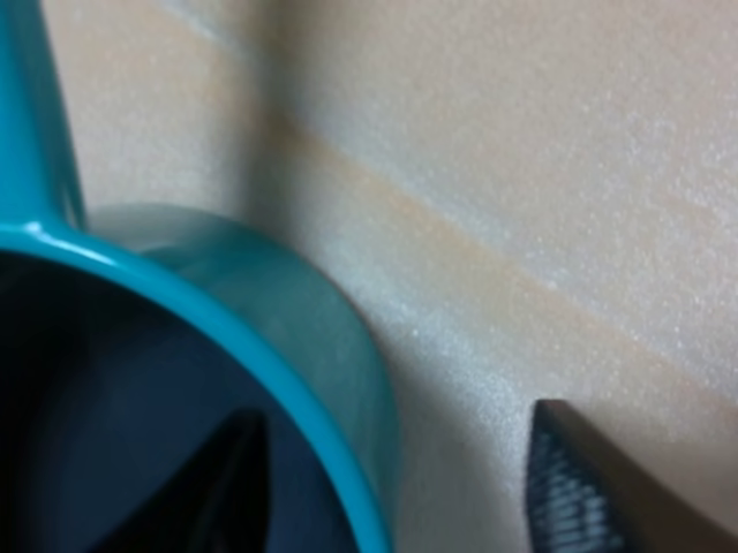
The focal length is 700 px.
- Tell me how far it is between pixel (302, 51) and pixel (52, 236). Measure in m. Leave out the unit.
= 0.070
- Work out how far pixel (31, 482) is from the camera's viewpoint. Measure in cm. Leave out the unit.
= 16.1
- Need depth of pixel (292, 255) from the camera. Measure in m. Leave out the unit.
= 0.143
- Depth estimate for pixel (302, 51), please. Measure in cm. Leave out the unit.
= 13.6
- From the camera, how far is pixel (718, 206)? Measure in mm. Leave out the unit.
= 135
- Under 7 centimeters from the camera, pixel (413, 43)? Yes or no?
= No
